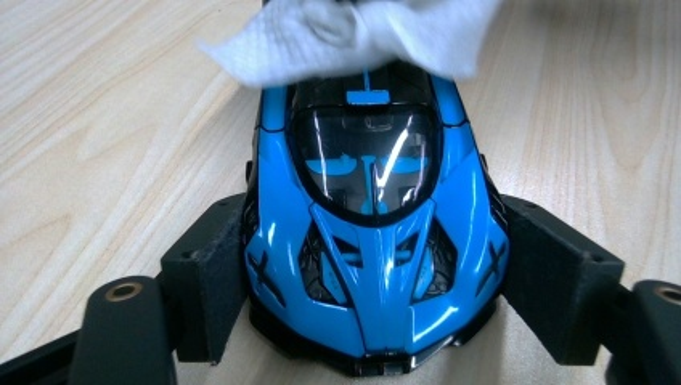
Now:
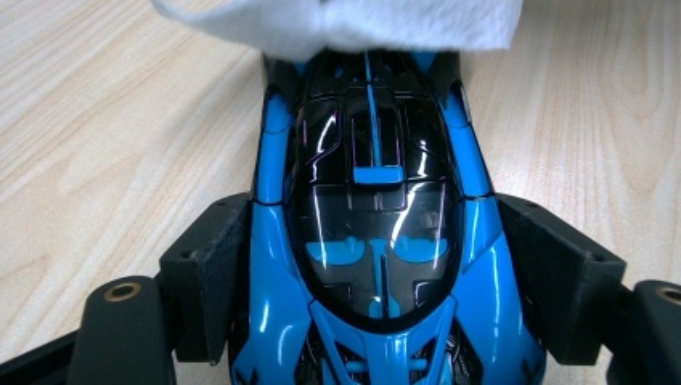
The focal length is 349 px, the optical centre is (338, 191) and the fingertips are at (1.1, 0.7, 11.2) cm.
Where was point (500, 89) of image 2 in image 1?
[499, 69]
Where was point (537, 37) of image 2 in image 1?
[533, 27]
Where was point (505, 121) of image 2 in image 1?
[502, 101]
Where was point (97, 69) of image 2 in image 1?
[112, 46]
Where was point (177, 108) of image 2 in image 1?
[191, 82]
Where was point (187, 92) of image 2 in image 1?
[200, 68]
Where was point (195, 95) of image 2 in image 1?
[207, 71]
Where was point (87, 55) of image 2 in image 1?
[102, 32]
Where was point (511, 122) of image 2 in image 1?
[508, 103]
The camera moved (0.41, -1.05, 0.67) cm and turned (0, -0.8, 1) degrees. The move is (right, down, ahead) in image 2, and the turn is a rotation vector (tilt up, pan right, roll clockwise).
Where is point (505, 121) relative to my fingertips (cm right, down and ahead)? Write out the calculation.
Same point in image 1: (502, 101)
Lens distortion: small
Corrected for the turn = (502, 101) rotated by (0, 0.8, -1) degrees = (506, 97)
Disparity in y = 97 - 121 = -24 px
Pixels from centre = 97 - 191 = -94 px
Depth = (focal length × move down - pixels from centre × move ahead) / disparity = (349 × (-1.05) - (-94) × 0.67) / (-24) = (-366.45 - (-62.98)) / (-24) = -303.47 / (-24) = 12.6 cm
Right of the camera = (x - centre x) × depth / focal length = (505 - 338) × 12.6 / 349 = 6.0 cm
Down from the camera = (y - centre y) × depth / focal length = (121 - 191) × 12.6 / 349 = -2.5 cm
Offset = (right, down, depth) - fingertips = (6.0, -2.5, 12.6) - (1.1, 0.7, 11.2) = (4.9, -3.2, 1.4) cm
If I closed now, would that point be between the fingertips? no
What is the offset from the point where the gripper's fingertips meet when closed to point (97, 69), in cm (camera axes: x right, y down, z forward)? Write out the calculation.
Same point in image 1: (112, 46)
Lens distortion: small
Corrected for the turn = (112, 46) rotated by (0, 0.8, -1) degrees = (116, 51)
Disparity in x = 116 - 97 = 19 px
Pixels from centre = 116 - 338 = -222 px
Depth = (focal length × move right - pixels from centre × move ahead) / disparity = (349 × 0.41 - (-222) × 0.67) / 19 = (143.09 - (-148.74)) / 19 = 291.83 / 19 = 15.4 cm
Right of the camera ≈ -10.8 cm
Down from the camera ≈ -5.5 cm
Offset = (right, down, depth) - fingertips = (-10.8, -5.5, 15.4) - (1.1, 0.7, 11.2) = (-11.9, -6.2, 4.2) cm
If I closed now, would that point be between the fingertips? no
